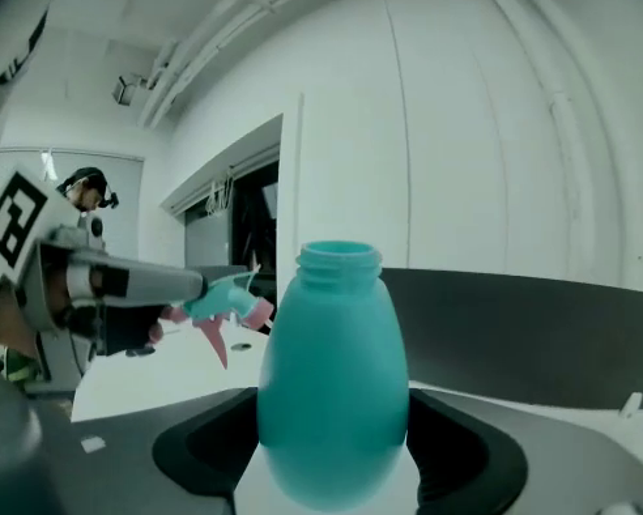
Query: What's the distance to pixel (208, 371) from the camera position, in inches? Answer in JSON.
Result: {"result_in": 15.7}
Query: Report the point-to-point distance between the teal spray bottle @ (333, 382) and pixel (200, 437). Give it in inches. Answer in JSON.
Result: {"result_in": 2.1}
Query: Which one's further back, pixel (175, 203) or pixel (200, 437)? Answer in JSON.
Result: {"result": "pixel (175, 203)"}
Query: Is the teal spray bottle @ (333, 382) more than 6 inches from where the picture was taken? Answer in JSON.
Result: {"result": false}
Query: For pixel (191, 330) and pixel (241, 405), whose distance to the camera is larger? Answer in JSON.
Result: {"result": "pixel (191, 330)"}
